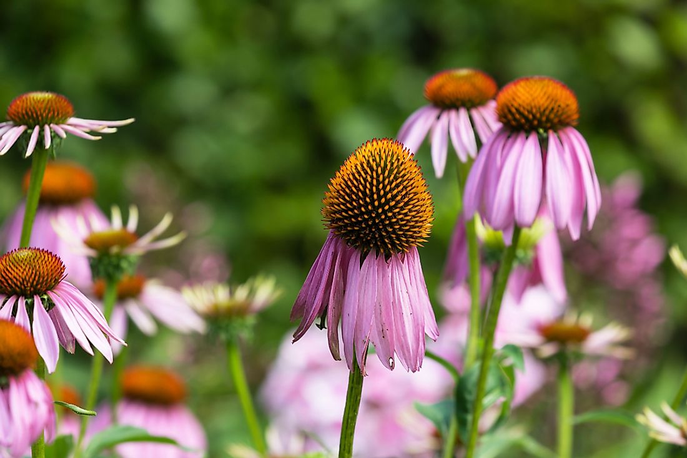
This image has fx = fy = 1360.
Say which is more distant from the camera: the white-petaled flower at (115, 236) or the spiky disc floret at (380, 199).
(a) the white-petaled flower (b) the spiky disc floret
(a)

Say the depth of the drooping coneflower at (373, 260).
(a) 843 millimeters (b) 1546 millimeters (c) 460 millimeters (d) 2833 millimeters
(c)

Quick one: depth of the flower stem at (33, 194)?
(a) 518 millimeters (b) 178 millimeters (c) 105 millimeters (d) 304 millimeters
(a)

